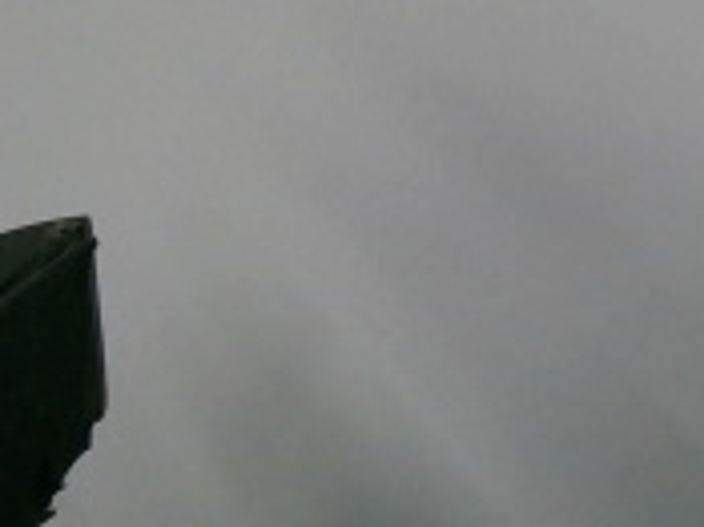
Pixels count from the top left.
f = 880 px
1. Is it more than 9 inches from the camera to point (625, 295)? Reply YES or NO.
NO
2. Is it more than 3 inches from the camera to point (460, 247)? Reply YES or NO.
YES
3. Is it more than 2.5 inches from the camera to point (420, 428)? Reply YES or NO.
YES
4. Is it more than 9 inches from the camera to point (545, 516)? Reply YES or NO.
NO
5. Is it more than 5 inches from the camera to point (50, 10)? Reply YES or NO.
YES
6. Is it more than 4 inches from the camera to point (174, 219)? Reply YES or NO.
YES
